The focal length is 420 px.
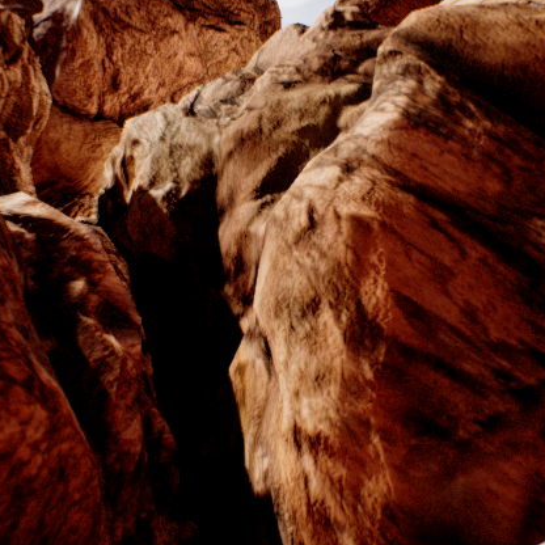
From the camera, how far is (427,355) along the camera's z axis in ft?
15.5

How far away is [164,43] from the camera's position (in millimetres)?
26099

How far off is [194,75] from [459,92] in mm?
26032

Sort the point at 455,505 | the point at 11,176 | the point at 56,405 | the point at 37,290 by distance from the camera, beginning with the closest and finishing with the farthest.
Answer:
1. the point at 56,405
2. the point at 455,505
3. the point at 37,290
4. the point at 11,176

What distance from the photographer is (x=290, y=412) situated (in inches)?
197

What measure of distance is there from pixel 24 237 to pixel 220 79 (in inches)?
439

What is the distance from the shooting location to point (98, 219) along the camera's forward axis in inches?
529

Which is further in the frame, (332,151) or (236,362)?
(236,362)

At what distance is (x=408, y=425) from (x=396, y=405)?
229 millimetres

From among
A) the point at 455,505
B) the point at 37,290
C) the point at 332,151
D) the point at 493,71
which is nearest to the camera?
the point at 455,505

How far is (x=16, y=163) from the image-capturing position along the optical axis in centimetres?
962

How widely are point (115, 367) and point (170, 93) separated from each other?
27.3 meters

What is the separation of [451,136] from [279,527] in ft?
19.3

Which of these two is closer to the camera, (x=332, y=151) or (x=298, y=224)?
(x=298, y=224)

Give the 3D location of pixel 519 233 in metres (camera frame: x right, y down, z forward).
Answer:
(3.63, -0.59, 6.03)

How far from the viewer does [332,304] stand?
16.1 ft

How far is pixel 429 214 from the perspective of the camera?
5.56m

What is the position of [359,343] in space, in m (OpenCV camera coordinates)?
(0.96, 0.75, 4.69)

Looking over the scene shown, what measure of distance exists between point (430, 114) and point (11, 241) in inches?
238

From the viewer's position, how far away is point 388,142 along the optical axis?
5.91 meters

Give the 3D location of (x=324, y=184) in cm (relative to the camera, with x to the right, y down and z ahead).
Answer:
(68, -116, 531)

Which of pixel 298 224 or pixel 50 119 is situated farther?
pixel 50 119

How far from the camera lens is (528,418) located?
16.0 feet
